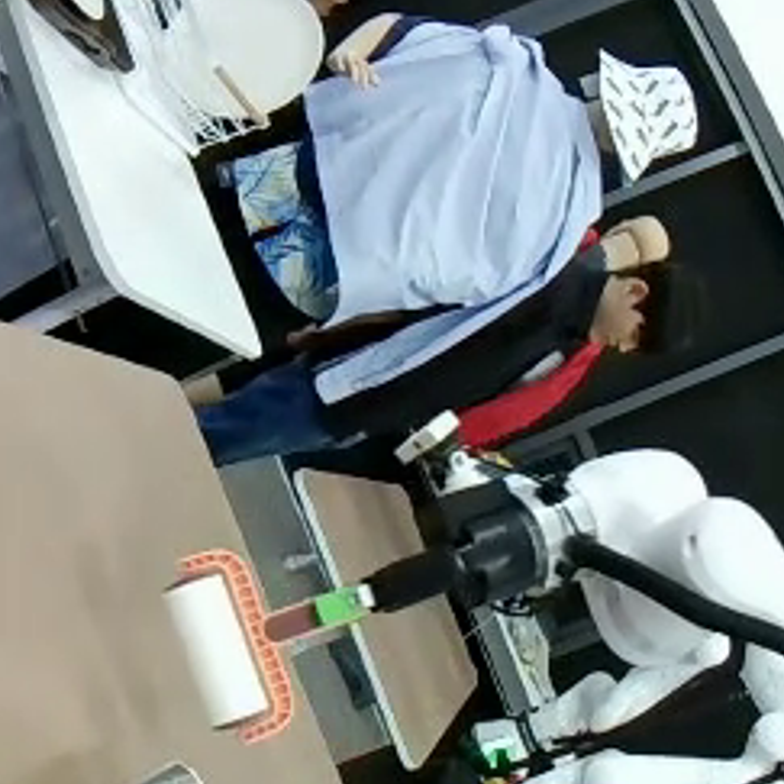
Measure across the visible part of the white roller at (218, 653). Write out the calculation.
True size ≈ 10.0 cm
Edge pixels: (192, 583), (244, 722)
Size in the image = √((244 − 192)² + (722 − 583)²) = 148 px
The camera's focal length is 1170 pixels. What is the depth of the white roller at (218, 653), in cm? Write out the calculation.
Depth = focal length × true size / size in the image = 1170 × 10.0 / 148 = 79.1 cm
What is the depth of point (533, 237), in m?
1.983
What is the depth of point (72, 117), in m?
1.247
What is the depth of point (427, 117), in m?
1.879
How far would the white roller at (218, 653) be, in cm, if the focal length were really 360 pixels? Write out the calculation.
Depth = focal length × true size / size in the image = 360 × 10.0 / 148 = 24.3 cm
